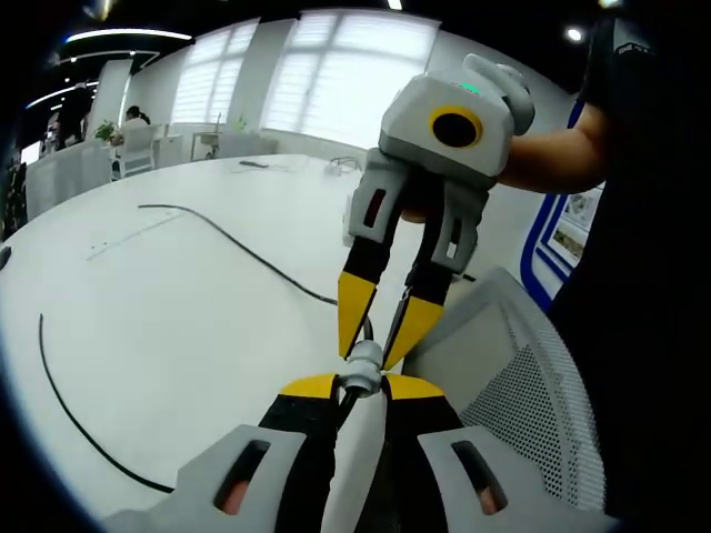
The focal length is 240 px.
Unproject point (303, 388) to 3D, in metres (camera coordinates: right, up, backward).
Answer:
(-0.023, -0.050, -0.088)

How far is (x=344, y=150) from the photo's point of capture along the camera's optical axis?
2.302 metres

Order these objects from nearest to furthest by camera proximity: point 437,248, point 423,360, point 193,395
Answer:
point 437,248 < point 193,395 < point 423,360

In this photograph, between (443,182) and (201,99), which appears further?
(201,99)

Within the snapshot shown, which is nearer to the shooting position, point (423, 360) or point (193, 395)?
point (193, 395)

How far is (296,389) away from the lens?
0.285 feet

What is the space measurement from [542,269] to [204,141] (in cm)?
403.0

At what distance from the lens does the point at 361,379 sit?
113 mm

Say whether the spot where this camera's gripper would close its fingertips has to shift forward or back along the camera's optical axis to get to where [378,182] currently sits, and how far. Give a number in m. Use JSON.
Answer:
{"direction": "forward", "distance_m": 0.027}

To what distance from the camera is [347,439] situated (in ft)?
0.619

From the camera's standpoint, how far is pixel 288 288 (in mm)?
363

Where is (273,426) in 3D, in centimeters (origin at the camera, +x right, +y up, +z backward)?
(-2.8, -5.2, -6.1)

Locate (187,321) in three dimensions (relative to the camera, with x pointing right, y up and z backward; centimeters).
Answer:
(-22.1, -6.7, -23.9)

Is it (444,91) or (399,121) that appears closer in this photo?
(444,91)

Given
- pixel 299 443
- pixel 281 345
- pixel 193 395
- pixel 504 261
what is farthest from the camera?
pixel 504 261

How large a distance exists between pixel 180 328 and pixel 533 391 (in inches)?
15.51

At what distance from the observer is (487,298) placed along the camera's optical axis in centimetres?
27.2

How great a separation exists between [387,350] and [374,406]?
14.4 centimetres

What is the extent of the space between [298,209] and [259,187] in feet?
0.815

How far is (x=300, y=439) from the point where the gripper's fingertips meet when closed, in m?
0.064

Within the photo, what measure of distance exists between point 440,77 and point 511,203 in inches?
91.78

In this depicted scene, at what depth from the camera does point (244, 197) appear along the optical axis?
2.157ft

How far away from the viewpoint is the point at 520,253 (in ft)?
6.081

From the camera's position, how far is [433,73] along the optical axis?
7.9 centimetres

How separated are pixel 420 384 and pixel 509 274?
237 mm

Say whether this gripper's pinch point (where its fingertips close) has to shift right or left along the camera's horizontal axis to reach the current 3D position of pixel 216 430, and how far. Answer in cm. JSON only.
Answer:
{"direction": "left", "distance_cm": 13.6}

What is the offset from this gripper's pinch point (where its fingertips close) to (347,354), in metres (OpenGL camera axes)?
(-0.010, 0.008, -0.017)
